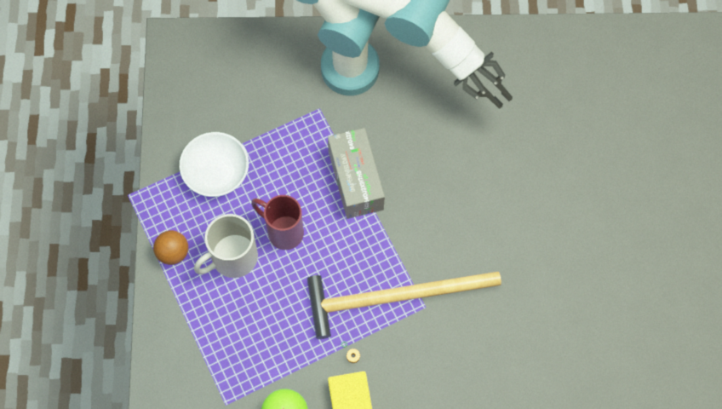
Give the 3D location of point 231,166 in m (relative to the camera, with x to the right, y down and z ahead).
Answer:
(-0.239, -0.070, 2.206)

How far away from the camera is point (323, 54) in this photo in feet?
7.391

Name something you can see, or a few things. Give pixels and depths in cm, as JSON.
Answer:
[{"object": "mug", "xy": [282, 217], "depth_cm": 217.4}, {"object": "bowl", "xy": [214, 164], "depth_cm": 220.7}]

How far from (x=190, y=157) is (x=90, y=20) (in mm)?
1243

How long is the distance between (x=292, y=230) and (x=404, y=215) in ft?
0.759

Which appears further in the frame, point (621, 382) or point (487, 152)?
point (487, 152)

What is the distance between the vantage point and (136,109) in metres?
3.196

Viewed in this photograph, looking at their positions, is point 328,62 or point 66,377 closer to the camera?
point 328,62

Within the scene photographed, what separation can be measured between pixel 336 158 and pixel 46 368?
1.202 m

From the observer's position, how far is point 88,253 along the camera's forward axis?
10.039 feet

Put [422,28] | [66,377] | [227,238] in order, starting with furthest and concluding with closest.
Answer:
1. [66,377]
2. [227,238]
3. [422,28]

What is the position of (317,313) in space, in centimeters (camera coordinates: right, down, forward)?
(-7.7, 19.0, 209.3)

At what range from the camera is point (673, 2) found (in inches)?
130.85

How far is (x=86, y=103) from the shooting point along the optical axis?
3200mm

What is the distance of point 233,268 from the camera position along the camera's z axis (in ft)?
6.838

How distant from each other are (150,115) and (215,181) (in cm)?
18.6

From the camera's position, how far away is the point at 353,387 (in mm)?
2040

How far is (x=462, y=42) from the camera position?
204.6 centimetres
